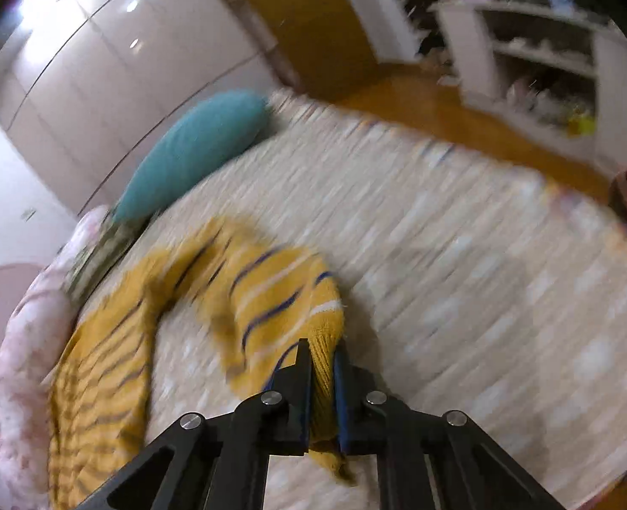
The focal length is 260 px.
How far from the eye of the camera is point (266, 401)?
2.88 inches

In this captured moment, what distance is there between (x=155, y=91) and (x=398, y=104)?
1.809m

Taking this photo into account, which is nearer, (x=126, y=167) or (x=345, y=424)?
(x=345, y=424)

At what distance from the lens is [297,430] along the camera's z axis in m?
0.065

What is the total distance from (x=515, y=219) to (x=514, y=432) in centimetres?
13.5

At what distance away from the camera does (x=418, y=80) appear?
179.0cm

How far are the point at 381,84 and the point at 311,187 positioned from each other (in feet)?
8.001

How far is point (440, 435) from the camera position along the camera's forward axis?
5.9 centimetres

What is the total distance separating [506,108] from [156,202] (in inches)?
63.86

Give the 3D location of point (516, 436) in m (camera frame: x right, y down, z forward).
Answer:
(0.096, 0.083, 0.072)

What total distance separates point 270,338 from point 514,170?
236 mm

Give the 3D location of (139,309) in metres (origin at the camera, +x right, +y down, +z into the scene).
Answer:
(-0.235, 0.067, 0.290)

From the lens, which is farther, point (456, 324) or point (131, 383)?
point (131, 383)

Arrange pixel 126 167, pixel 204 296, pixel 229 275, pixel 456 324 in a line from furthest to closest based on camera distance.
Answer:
1. pixel 126 167
2. pixel 204 296
3. pixel 229 275
4. pixel 456 324

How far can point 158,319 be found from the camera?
10.65 inches

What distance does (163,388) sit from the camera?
20.1 centimetres

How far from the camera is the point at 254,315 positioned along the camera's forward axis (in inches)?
6.23

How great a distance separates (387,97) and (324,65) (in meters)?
0.968

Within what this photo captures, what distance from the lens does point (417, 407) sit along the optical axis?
0.110 metres

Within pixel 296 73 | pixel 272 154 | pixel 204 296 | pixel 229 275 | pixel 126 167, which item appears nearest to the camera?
pixel 229 275

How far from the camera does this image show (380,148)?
27.4 cm

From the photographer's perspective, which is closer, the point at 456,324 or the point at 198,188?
the point at 456,324

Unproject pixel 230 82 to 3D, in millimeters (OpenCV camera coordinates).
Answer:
(-633, -1335, 1619)
